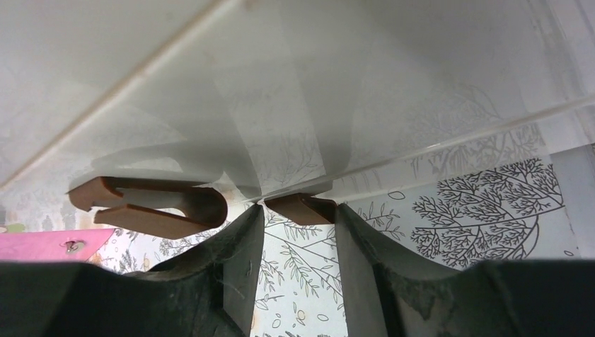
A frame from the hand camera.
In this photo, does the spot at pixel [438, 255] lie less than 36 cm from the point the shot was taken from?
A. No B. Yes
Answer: B. Yes
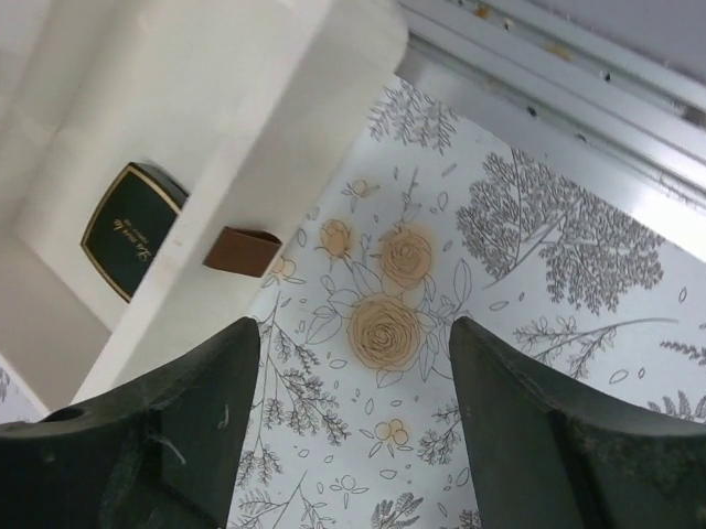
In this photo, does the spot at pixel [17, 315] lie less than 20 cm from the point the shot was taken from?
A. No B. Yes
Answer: A. No
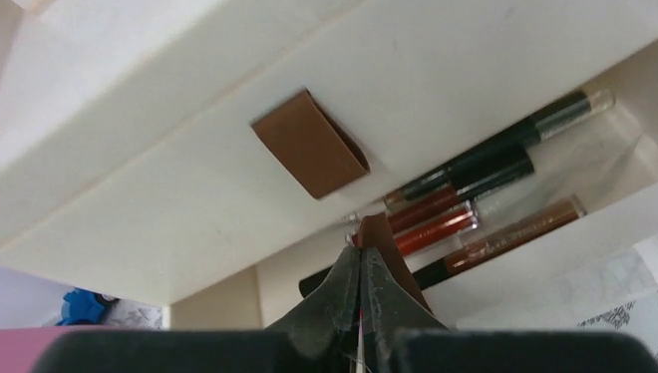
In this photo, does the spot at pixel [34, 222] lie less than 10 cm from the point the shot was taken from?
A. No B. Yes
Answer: A. No
